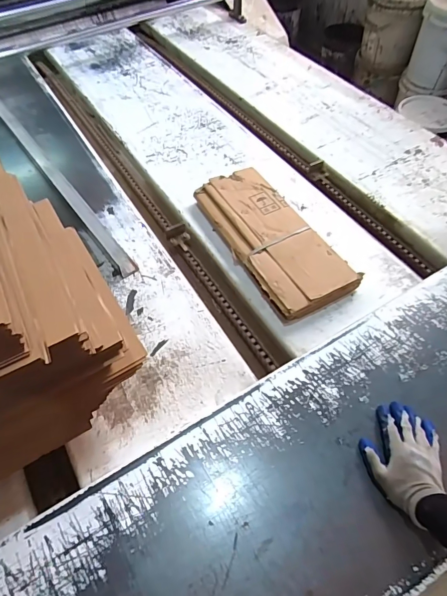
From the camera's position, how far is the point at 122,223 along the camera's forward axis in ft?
3.179

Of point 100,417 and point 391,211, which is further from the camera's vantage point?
point 391,211

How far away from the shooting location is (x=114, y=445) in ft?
2.236

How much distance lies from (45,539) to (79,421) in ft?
0.545

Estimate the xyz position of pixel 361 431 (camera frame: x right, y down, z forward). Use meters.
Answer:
(0.229, 0.223, 0.651)

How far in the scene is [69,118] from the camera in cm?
119.4

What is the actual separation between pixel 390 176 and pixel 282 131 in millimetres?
330

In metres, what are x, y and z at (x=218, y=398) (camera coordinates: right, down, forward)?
(-0.010, 0.190, 0.737)

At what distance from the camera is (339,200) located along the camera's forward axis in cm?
100.4

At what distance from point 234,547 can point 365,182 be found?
87.2 centimetres

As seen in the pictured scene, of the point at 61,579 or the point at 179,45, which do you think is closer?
the point at 61,579

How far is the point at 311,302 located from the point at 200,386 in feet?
0.926

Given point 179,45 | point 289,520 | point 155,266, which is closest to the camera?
point 289,520

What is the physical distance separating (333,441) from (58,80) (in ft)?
4.571

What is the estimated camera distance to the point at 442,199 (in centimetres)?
93.6

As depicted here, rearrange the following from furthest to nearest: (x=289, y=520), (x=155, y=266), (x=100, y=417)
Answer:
(x=155, y=266), (x=100, y=417), (x=289, y=520)

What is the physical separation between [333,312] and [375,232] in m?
0.251

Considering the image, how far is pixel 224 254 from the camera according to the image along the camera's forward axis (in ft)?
3.003

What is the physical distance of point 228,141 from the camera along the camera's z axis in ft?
3.702

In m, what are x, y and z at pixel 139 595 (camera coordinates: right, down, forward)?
(-0.112, 0.396, 0.520)

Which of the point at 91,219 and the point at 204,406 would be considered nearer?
the point at 204,406

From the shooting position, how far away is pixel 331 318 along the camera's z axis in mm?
839

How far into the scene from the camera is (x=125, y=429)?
699 mm
